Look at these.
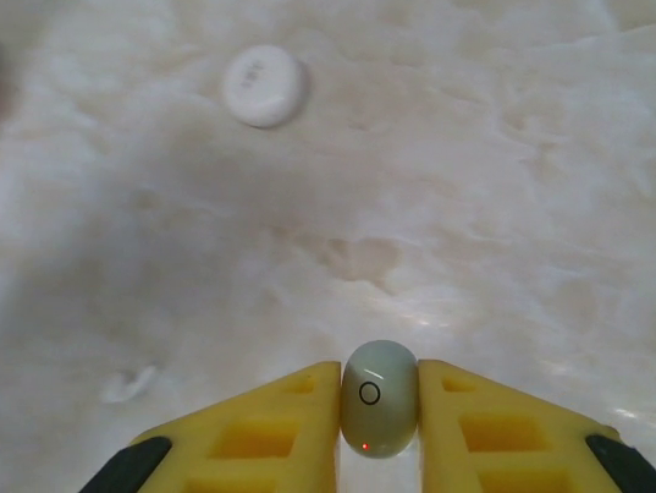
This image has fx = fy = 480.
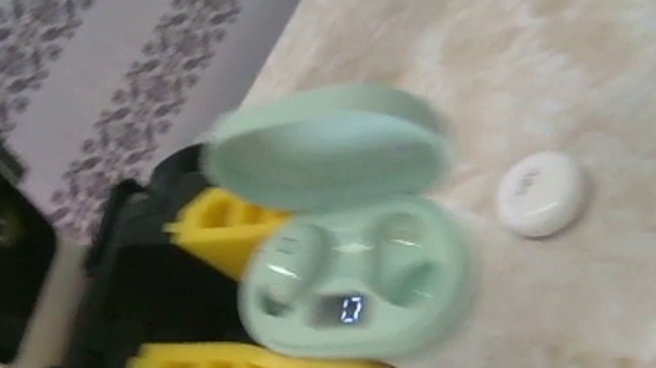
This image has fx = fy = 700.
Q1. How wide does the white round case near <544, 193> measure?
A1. 4.8 centimetres

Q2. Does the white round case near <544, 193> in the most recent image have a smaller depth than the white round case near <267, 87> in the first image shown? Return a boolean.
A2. False

